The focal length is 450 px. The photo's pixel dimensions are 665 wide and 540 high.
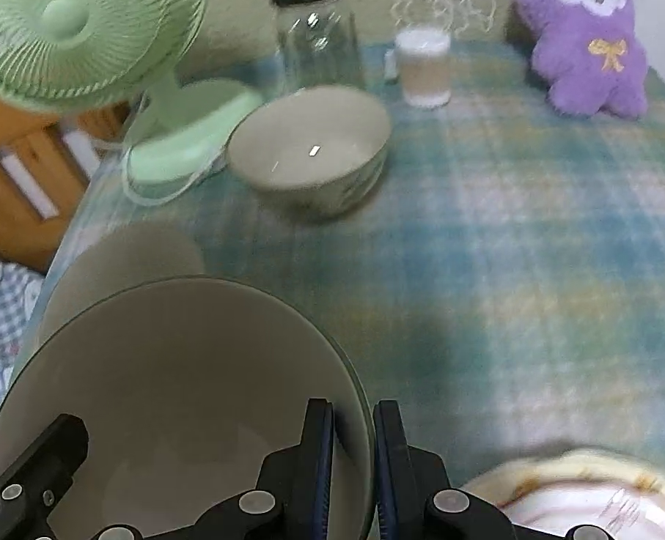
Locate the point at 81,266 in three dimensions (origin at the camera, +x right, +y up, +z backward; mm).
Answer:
(-178, 5, -285)

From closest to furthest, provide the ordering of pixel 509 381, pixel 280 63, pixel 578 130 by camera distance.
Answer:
1. pixel 509 381
2. pixel 578 130
3. pixel 280 63

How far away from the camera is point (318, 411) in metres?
0.105

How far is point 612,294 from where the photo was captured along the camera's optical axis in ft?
0.908

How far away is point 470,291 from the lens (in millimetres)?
299

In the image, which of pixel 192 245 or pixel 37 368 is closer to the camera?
pixel 37 368

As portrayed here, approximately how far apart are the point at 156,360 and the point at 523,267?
0.835ft

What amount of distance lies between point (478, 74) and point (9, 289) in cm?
86.4

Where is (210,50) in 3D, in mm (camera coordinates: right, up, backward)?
(-158, 284, -520)

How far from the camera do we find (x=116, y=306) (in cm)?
14.1

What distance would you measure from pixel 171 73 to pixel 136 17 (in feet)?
0.488

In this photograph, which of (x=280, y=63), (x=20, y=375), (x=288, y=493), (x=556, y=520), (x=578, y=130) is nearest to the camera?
(x=288, y=493)

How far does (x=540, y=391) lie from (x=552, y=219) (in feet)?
0.479

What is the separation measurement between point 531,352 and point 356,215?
17.2cm

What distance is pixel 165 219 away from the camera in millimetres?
397

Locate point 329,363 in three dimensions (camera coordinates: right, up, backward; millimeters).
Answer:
(-1, -24, -115)

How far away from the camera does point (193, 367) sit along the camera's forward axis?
5.81 inches

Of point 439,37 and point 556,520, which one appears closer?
point 556,520

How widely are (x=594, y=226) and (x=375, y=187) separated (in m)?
0.184

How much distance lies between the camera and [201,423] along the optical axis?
0.485ft

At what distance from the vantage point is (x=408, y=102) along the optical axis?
44.3 centimetres

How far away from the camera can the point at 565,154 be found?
36.7 centimetres
